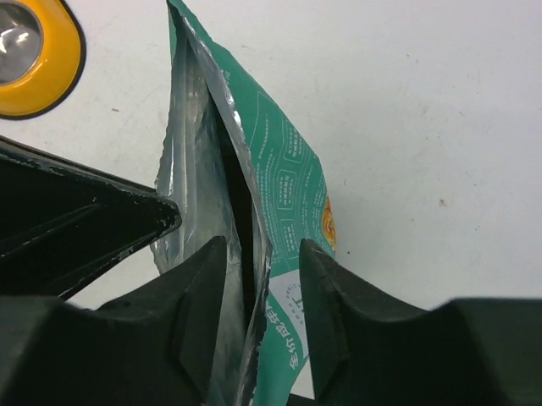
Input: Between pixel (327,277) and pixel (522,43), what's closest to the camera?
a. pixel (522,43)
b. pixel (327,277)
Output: b
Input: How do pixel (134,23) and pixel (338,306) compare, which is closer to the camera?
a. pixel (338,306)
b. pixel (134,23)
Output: a
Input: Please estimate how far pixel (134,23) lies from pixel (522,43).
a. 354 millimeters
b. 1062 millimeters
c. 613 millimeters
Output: c
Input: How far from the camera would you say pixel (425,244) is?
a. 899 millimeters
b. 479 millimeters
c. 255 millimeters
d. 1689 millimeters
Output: b
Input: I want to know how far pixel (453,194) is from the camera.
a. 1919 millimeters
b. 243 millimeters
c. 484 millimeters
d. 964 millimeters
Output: c
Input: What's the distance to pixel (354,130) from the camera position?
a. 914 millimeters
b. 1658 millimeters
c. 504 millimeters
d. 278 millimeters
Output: c
